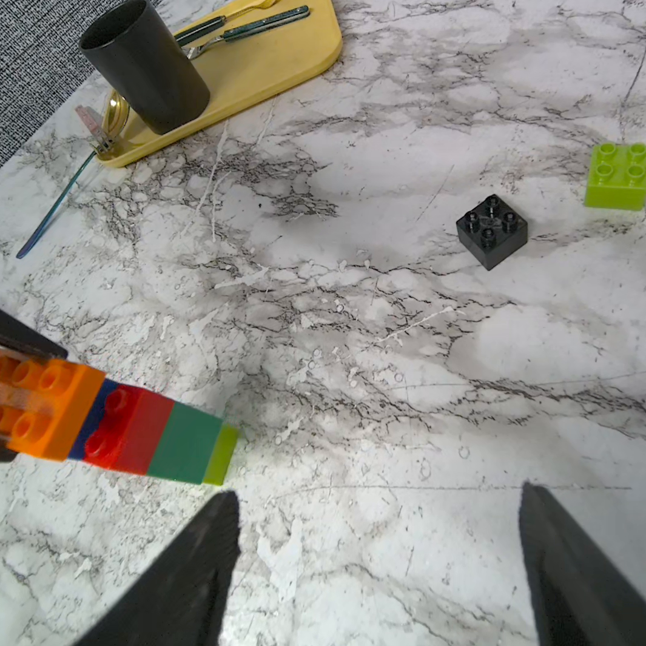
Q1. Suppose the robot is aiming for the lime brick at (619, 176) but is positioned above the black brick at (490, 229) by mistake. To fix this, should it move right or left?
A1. Right

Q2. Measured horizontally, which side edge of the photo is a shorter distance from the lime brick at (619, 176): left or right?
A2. Right

